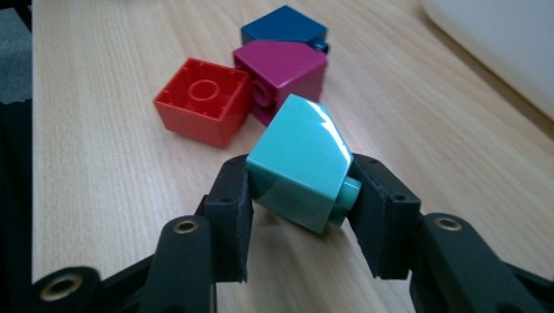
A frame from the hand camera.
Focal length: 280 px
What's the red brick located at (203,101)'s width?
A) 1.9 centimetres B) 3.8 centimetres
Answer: B) 3.8 centimetres
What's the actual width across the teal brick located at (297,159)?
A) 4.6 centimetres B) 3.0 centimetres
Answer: B) 3.0 centimetres
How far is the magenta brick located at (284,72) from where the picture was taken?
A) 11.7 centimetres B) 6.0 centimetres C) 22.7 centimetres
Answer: A) 11.7 centimetres
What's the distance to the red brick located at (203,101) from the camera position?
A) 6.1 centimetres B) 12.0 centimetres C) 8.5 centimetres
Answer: B) 12.0 centimetres
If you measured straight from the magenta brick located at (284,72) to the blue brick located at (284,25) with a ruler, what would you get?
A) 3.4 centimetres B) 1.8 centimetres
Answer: A) 3.4 centimetres
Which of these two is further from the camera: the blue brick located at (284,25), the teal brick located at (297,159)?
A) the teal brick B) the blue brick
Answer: B) the blue brick
